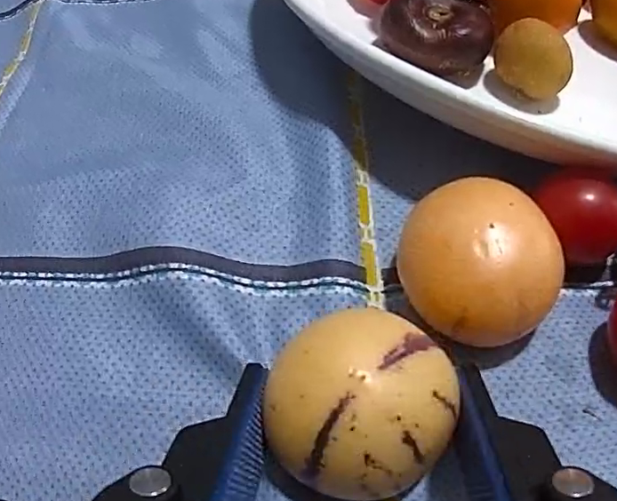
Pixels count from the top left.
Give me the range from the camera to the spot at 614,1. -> 19.0 cm
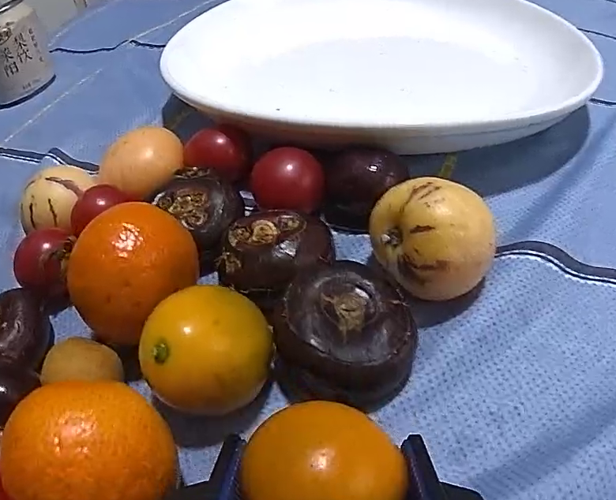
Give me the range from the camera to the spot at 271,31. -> 33.2 cm
